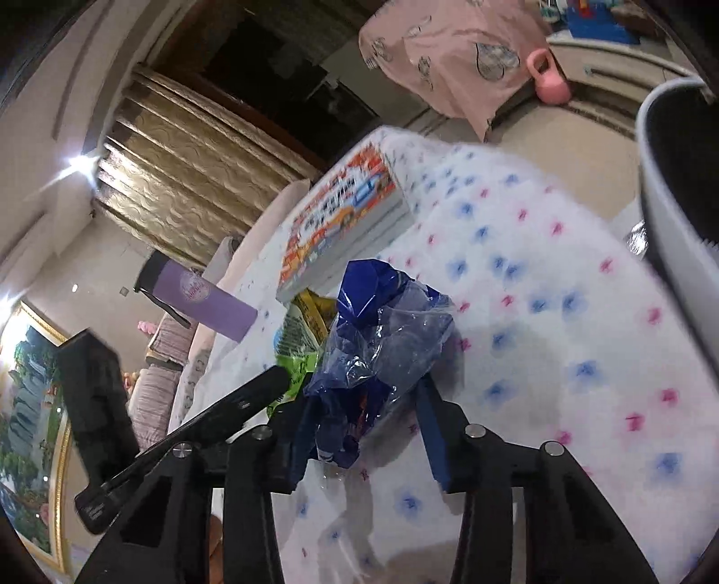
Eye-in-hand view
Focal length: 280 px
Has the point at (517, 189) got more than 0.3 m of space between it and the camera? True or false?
false
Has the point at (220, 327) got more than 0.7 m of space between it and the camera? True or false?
false
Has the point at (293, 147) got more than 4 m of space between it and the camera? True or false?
false
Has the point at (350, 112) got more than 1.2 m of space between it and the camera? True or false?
true
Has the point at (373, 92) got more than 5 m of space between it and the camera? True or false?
false
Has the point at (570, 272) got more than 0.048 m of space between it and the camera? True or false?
true
